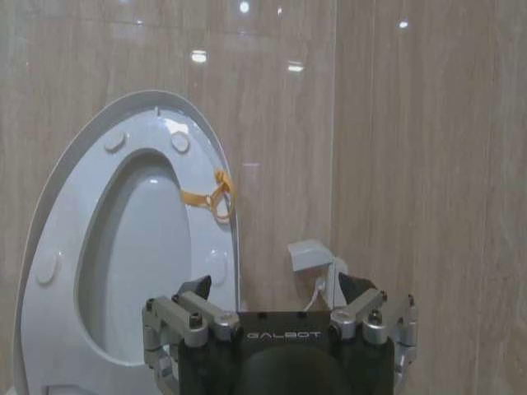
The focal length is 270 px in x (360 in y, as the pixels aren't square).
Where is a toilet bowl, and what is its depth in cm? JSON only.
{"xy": [116, 239], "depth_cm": 54.2}
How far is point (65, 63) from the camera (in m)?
0.771
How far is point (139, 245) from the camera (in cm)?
54.8
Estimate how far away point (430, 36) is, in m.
0.411
